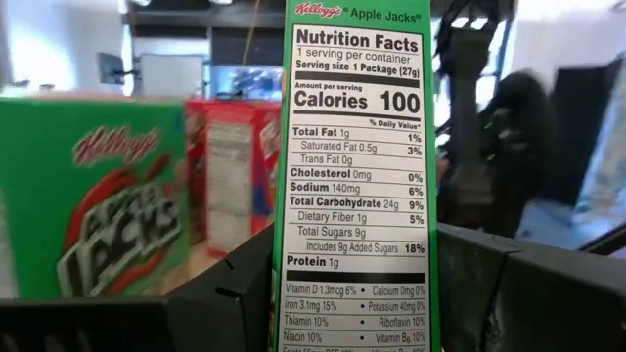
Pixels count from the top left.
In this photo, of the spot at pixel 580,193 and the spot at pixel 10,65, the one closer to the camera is the spot at pixel 10,65.
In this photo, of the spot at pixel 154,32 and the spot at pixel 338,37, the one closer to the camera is the spot at pixel 338,37.
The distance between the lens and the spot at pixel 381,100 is 8.9 cm.
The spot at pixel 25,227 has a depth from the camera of 8.3 cm.
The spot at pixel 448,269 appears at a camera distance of 7.5 cm.
